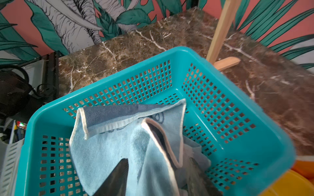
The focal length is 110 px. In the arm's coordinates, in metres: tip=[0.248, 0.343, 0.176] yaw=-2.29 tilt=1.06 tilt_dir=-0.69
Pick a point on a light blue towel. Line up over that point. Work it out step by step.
Light blue towel: at (110, 149)
Going straight down, the gripper lands at: (160, 173)
Error right in the picture ≈ -0.104 m
Error up in the picture ≈ 0.039 m
Picture right, in the arm's axes = (cos(yaw), sin(yaw)) = (cos(-2.29), sin(-2.29)) = (-0.659, -0.752)
Picture up, in the arm's axes = (-sin(yaw), cos(yaw)) = (0.752, -0.659)
Move = error right × picture right + error up × picture up = -0.104 × (-0.659, -0.752) + 0.039 × (0.752, -0.659) = (0.098, 0.053) m
Target = tip + move = (0.248, 0.343) + (0.098, 0.053) = (0.346, 0.396) m
Distance to move = √(0.098² + 0.053²) = 0.111 m
Already lined up (within 0.02 m)? 0.111 ≥ 0.02, so no
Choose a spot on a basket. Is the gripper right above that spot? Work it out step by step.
Basket: at (119, 74)
Going straight down, the gripper lands at: (160, 173)
Error right in the picture ≈ -0.081 m
Error up in the picture ≈ 0.162 m
Picture right, in the arm's axes = (cos(yaw), sin(yaw)) = (cos(-2.29), sin(-2.29)) = (-0.659, -0.752)
Picture up, in the arm's axes = (-sin(yaw), cos(yaw)) = (0.752, -0.659)
Move = error right × picture right + error up × picture up = -0.081 × (-0.659, -0.752) + 0.162 × (0.752, -0.659) = (0.175, -0.046) m
Target = tip + move = (0.248, 0.343) + (0.175, -0.046) = (0.423, 0.297) m
Distance to move = √(0.175² + (-0.046)²) = 0.181 m
Lined up (within 0.02 m)? 0.181 ≥ 0.02, so no
